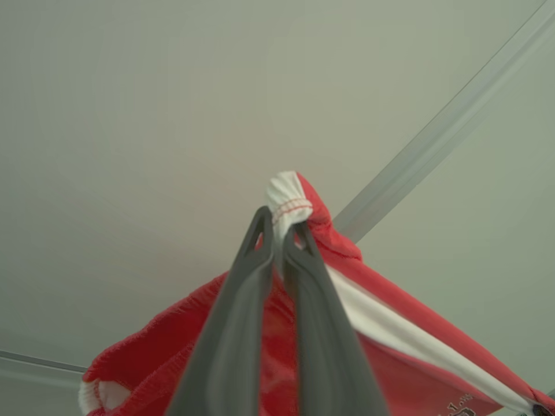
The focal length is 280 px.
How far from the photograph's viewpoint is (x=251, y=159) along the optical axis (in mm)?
344

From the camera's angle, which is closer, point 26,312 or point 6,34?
point 6,34

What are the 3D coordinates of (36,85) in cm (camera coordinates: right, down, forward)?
(-23.2, -11.8, 25.2)

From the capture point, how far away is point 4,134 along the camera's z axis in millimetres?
266

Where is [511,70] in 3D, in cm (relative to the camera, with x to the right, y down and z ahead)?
(32.0, -18.8, 37.3)

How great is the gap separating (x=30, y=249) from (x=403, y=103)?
1.648 feet

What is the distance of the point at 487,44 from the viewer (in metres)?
0.35

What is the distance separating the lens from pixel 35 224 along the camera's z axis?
322mm

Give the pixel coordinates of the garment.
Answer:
[152,359]

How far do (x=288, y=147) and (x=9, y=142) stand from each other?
0.30 m

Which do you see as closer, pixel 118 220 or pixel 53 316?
pixel 118 220

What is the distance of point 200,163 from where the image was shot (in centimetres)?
33.2

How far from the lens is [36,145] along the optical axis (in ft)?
0.92

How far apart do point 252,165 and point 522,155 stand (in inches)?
16.63

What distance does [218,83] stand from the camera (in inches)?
11.42

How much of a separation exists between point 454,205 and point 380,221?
0.13m

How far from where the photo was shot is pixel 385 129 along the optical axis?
362 millimetres

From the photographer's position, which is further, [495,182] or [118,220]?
[495,182]
